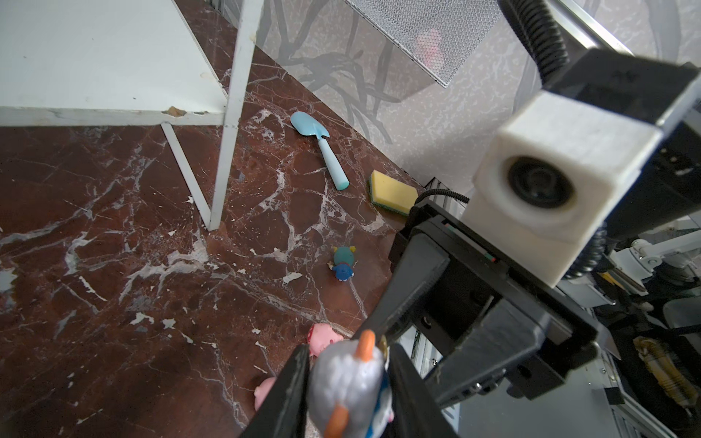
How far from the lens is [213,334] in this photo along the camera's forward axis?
0.249 m

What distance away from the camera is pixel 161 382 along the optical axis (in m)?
0.214

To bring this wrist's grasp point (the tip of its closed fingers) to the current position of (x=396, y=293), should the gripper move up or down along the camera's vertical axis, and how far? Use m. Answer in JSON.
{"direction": "up", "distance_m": 0.018}

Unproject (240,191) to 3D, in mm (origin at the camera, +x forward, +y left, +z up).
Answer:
(356, 157, 36)

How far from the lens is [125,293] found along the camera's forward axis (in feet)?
0.767

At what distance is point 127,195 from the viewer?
0.921 feet

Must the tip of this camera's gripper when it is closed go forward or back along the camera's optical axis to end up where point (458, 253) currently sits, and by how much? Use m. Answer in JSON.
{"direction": "forward", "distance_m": 0.030}

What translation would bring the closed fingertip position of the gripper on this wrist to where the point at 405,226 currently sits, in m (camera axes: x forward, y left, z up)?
(0.067, -0.038, 0.045)

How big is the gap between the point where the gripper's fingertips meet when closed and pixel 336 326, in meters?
0.237

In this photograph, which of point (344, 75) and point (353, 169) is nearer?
point (353, 169)

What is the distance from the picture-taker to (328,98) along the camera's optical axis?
0.677 m

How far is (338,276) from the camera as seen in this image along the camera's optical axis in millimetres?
347

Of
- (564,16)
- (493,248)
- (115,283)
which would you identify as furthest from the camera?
(564,16)

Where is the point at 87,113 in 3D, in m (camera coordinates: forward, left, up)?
(0.142, 0.152, 0.057)

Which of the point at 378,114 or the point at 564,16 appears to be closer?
the point at 564,16

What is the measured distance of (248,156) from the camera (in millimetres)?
398

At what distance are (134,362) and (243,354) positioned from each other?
88 millimetres

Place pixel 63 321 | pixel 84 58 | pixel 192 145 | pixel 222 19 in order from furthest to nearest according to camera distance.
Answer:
pixel 222 19 > pixel 192 145 > pixel 63 321 > pixel 84 58

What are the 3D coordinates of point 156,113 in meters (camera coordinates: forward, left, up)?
(0.164, 0.129, 0.065)

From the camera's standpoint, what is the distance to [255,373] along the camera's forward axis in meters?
0.248

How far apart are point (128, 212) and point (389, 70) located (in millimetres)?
562

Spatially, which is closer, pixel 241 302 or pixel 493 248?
pixel 493 248

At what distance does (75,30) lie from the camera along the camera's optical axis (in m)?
0.165

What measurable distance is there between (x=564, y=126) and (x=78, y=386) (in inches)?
12.97

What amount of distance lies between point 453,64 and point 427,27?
0.257ft

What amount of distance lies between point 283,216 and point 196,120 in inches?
7.78

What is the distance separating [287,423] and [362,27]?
26.55 inches
